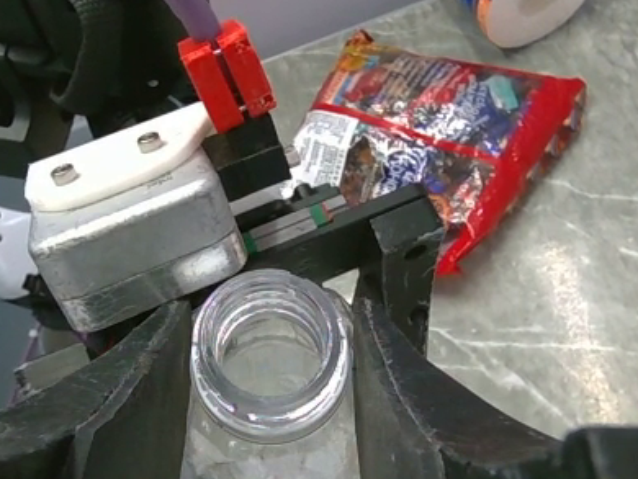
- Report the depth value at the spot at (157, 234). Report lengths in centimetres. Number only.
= 13.0
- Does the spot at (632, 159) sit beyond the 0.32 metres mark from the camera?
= yes
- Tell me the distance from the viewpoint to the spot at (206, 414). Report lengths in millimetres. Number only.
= 134
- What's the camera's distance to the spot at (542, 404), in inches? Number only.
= 18.6
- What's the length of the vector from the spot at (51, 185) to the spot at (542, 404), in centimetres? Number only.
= 42.6
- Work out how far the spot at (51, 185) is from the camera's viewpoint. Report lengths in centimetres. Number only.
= 13.2
